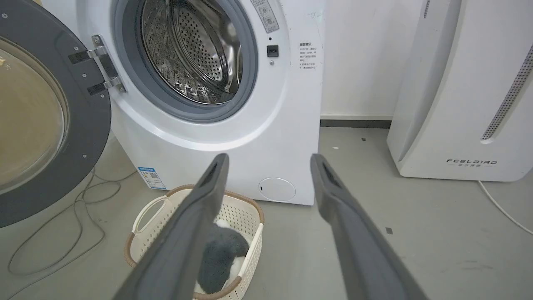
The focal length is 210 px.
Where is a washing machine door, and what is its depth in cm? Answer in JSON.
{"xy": [92, 125], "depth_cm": 47.8}
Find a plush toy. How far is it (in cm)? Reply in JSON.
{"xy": [225, 254], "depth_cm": 44.2}
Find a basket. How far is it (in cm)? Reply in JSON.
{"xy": [245, 217], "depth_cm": 54.9}
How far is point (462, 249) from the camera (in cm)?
50.5
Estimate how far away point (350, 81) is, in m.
0.867
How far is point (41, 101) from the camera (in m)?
0.393
